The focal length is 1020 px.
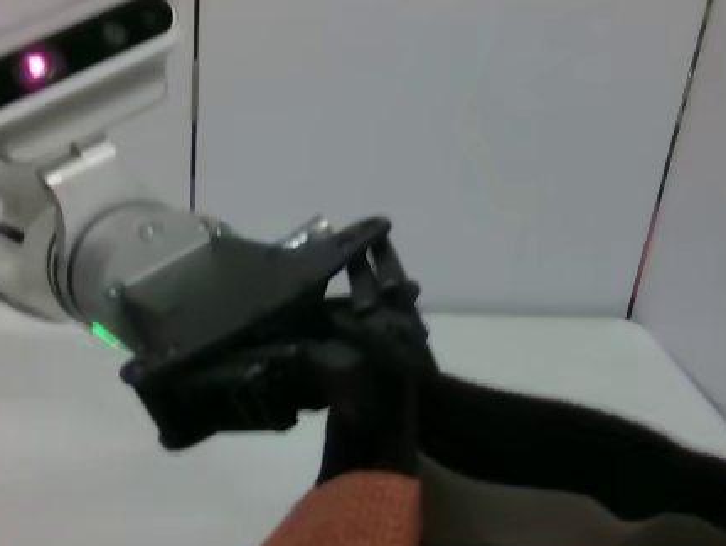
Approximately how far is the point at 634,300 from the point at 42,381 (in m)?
0.498

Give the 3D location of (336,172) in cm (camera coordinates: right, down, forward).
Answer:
(-2.1, -7.9, 81.1)

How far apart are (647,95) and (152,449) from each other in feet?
1.534

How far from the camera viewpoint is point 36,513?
59.6 cm

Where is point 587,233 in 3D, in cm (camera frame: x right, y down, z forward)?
(19.1, -3.4, 86.4)

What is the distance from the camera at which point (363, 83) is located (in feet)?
2.572

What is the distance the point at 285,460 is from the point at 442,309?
0.854 feet

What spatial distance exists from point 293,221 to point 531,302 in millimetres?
223

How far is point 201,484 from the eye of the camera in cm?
63.4

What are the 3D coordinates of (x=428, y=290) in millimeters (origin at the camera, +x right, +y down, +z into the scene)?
(56, 15, 869)

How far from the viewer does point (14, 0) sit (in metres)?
0.735

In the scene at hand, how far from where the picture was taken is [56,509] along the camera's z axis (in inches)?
23.67

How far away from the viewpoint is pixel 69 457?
64.6 cm

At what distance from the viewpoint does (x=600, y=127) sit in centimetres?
82.1

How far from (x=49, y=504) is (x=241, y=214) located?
0.961ft

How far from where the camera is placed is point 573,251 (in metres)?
0.870

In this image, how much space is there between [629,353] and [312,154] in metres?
0.312

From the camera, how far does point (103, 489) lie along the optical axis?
0.622m
